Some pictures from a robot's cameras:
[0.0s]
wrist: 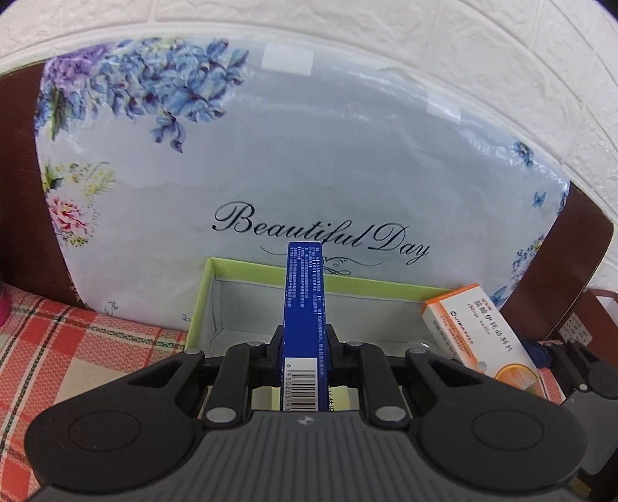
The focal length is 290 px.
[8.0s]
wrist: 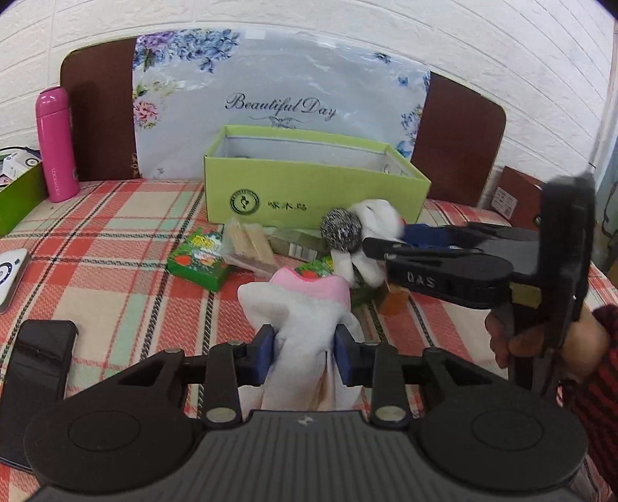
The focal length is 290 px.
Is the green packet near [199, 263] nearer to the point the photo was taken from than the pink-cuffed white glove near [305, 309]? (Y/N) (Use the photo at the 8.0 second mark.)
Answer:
N
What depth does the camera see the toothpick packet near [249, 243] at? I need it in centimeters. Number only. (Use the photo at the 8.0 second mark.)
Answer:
28.4
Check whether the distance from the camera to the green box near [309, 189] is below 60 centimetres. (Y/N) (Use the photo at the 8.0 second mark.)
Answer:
Y
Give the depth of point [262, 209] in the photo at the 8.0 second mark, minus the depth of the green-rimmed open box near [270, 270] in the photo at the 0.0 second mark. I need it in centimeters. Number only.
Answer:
11.1
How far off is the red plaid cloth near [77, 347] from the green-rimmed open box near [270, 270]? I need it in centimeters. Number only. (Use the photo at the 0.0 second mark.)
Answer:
21.0
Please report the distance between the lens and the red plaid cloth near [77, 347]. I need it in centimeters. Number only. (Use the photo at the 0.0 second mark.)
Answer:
20.6
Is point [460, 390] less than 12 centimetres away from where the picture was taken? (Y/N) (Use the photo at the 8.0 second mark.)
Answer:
Y
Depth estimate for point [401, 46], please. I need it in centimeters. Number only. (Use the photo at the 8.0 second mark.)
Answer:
36.5
